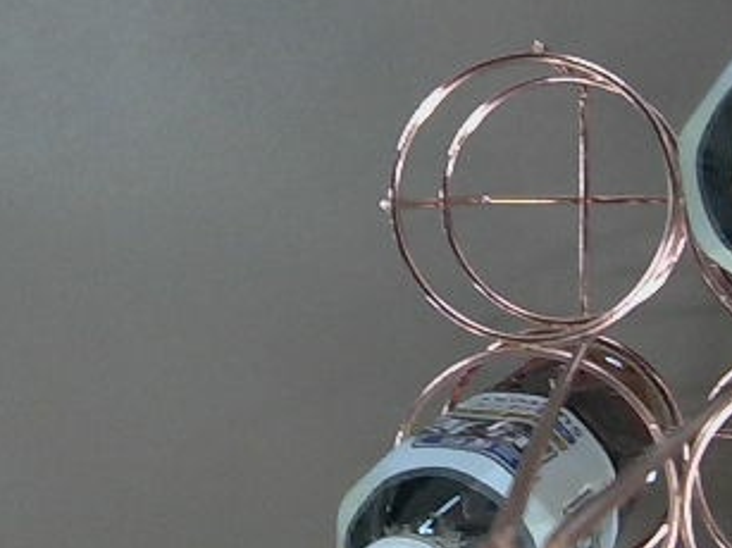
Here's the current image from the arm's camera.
The spot at pixel <718, 187> appears at a camera distance of 263 millimetres.
Between the spot at pixel <513, 449> and the spot at pixel <311, 356>, the one closer to the camera is the spot at pixel <513, 449>.
In this image, the depth of the spot at pixel <211, 360> is roughly 550 millimetres.
The distance from the camera to the spot at pixel <399, 101> is 524 millimetres.
From the viewpoint of this photo, the spot at pixel <418, 48> is 523 millimetres away.
The distance between the camera and the spot at pixel <468, 170> comes out to 507 millimetres.
